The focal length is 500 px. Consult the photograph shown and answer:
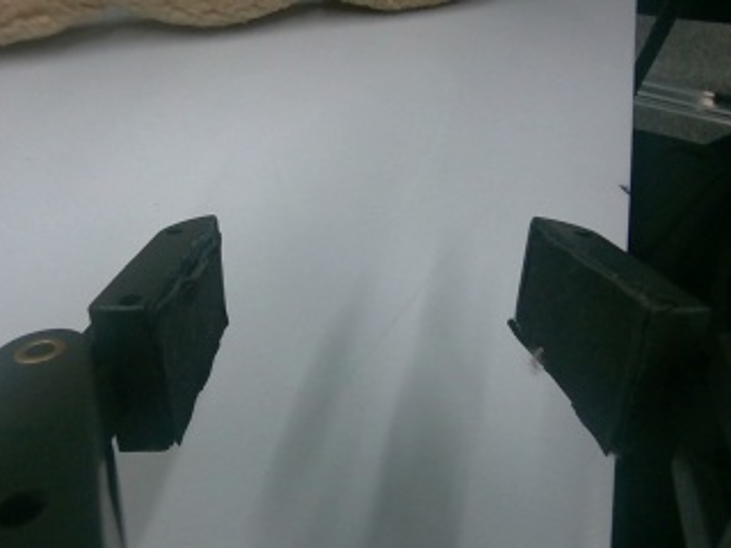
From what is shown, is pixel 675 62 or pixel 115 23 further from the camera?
pixel 675 62

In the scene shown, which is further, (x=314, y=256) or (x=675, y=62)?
(x=675, y=62)

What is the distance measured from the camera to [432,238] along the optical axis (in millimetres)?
159

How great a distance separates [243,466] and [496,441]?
0.063 metres

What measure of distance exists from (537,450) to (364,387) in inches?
1.81

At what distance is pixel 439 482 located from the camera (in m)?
0.120

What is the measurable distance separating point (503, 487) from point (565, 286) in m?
0.058

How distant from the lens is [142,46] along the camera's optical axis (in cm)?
20.7

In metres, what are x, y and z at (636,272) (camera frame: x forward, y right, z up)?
(0.081, 0.043, 0.000)

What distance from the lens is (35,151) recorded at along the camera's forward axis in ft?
0.568

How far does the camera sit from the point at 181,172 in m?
0.170

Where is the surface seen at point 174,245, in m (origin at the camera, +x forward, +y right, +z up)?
(0.085, -0.033, 0.005)

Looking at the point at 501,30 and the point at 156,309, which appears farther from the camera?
the point at 501,30

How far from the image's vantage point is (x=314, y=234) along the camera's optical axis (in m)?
0.158

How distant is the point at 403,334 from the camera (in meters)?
0.141

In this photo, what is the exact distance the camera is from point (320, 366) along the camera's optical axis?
0.135m

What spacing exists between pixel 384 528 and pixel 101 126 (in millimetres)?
168

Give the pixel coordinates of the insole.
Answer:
(85, 19)
